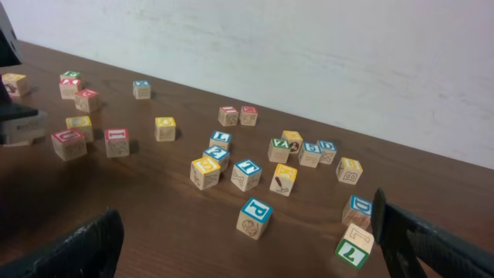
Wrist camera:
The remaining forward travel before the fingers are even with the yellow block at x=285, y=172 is 23.7cm.
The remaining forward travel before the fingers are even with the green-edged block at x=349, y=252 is 13.4cm.
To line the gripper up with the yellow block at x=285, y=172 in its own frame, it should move 5.8cm right and 12.4cm down.
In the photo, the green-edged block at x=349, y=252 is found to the right of the gripper.
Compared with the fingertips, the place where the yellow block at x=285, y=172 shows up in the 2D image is higher.
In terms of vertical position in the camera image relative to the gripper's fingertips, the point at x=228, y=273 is further down.
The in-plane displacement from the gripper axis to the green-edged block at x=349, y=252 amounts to 11.9cm right and 16.6cm down.
